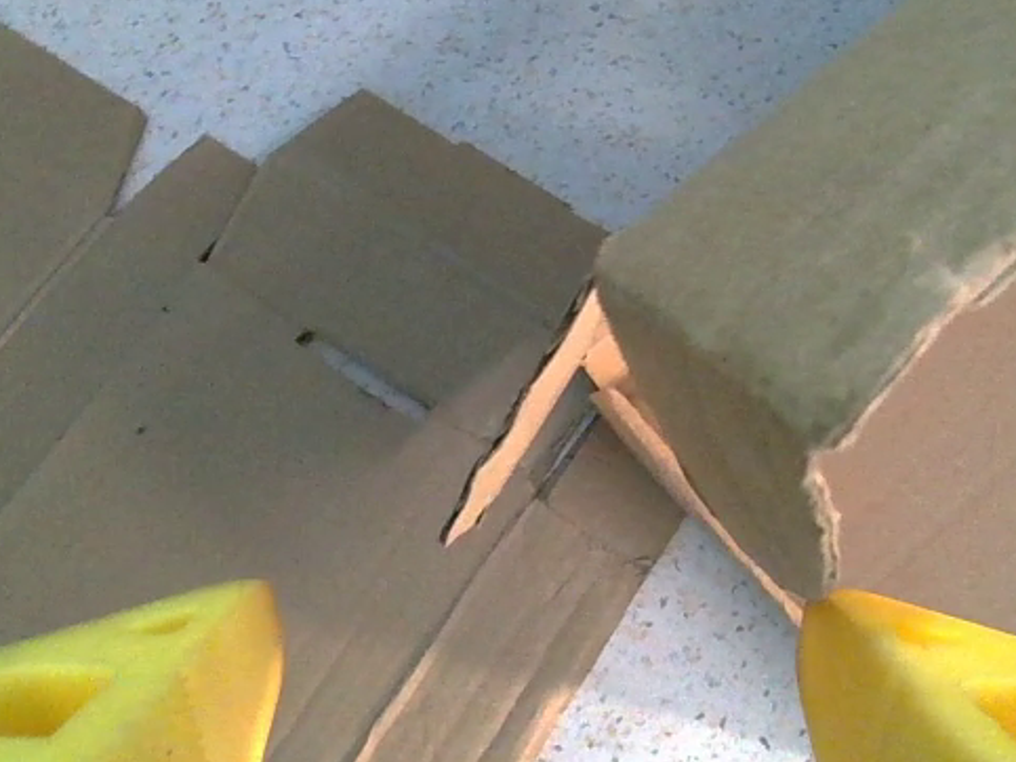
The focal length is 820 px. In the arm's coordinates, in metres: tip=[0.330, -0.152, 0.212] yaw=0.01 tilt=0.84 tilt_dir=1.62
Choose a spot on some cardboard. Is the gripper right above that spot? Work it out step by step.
Cardboard: at (257, 379)
Where the gripper would land: (564, 641)
Gap right in the picture ≈ -0.117 m
Gap up in the picture ≈ 0.093 m
Picture right, in the arm's axes = (cos(yaw), sin(yaw)) = (cos(0.01), sin(0.01)) = (1.000, 0.010)
Picture up, in the arm's axes = (-sin(yaw), cos(yaw)) = (-0.010, 1.000)
Move = gap right * picture right + gap up * picture up = -0.117 * (1.000, 0.010) + 0.093 * (-0.010, 1.000) = (-0.118, 0.092) m
Goal = tip + move = (0.330, -0.152) + (-0.118, 0.092) = (0.212, -0.060) m
Distance to move = sqrt((-0.118)^2 + 0.092^2) = 0.150 m
Lined up (within 0.02 m)? 0.150 >= 0.02, so no
